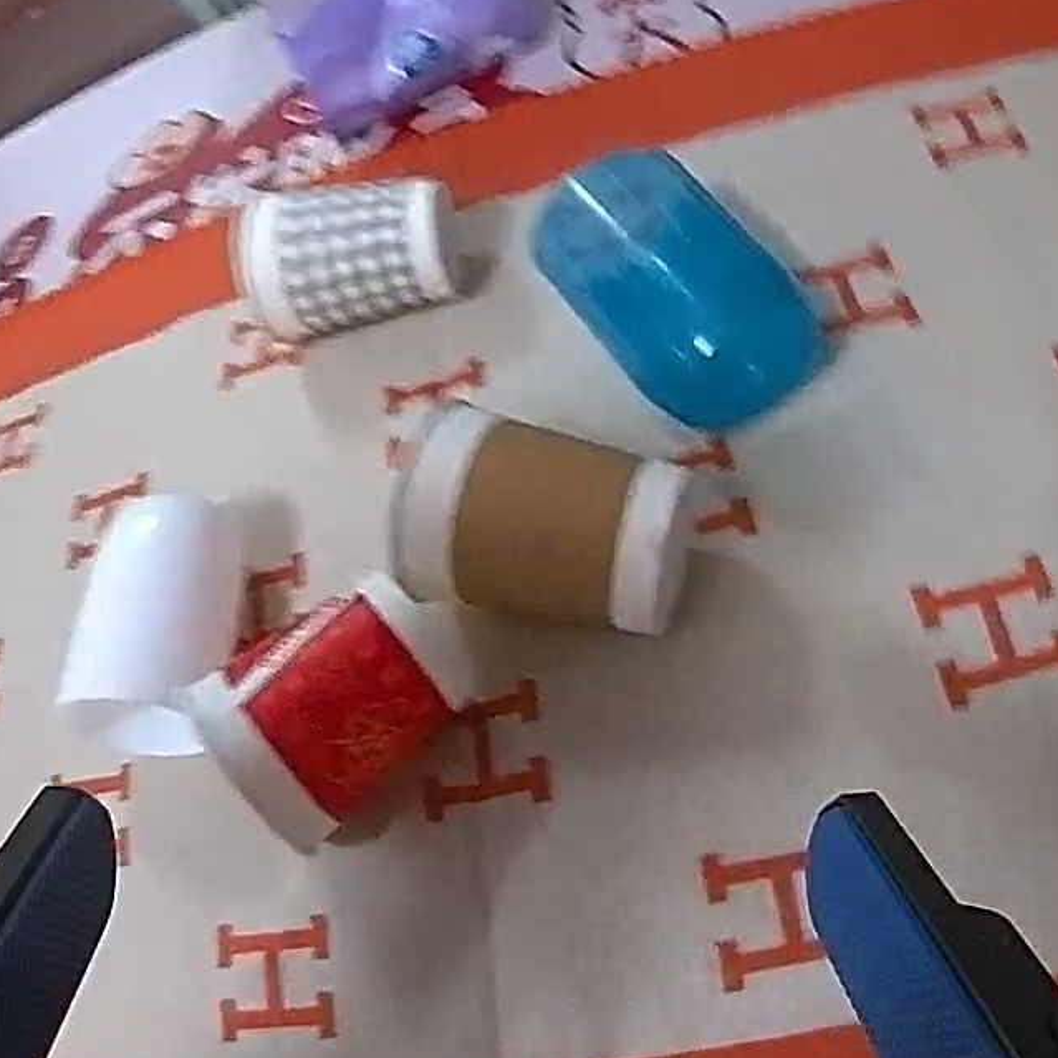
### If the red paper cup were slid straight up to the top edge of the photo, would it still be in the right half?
no

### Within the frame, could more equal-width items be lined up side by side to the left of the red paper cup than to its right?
no

